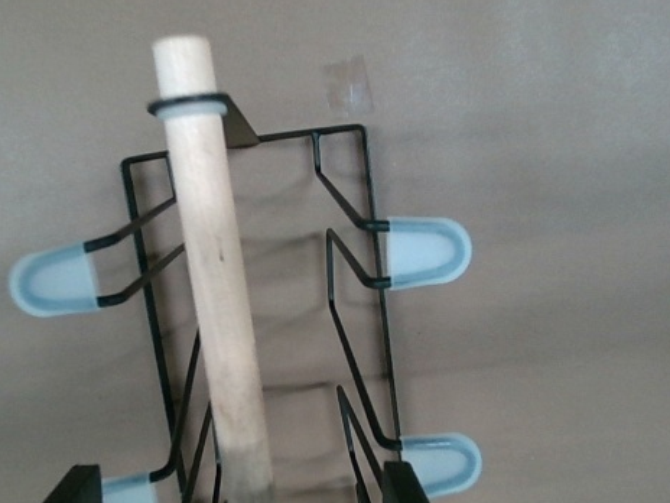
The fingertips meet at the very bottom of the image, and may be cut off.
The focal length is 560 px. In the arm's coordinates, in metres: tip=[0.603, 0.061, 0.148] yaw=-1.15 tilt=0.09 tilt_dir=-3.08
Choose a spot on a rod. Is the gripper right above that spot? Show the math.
Rod: pixel (224, 337)
Where the gripper would land: (243, 481)
Gap right in the picture ≈ -0.002 m
Gap up in the picture ≈ 0.049 m
Picture right, in the arm's axes = (cos(yaw), sin(yaw)) = (cos(-1.15), sin(-1.15)) = (0.408, -0.913)
Picture up, in the arm's axes = (-sin(yaw), cos(yaw)) = (0.913, 0.408)
Move = gap right × picture right + gap up × picture up = -0.002 × (0.408, -0.913) + 0.049 × (0.913, 0.408) = (0.044, 0.022) m
New position = tip + move = (0.603, 0.061) + (0.044, 0.022) = (0.647, 0.083) m
Length of the move = √(0.044² + 0.022²) = 0.049 m
Lined up (within 0.02 m)? 0.049 ≥ 0.02, so no
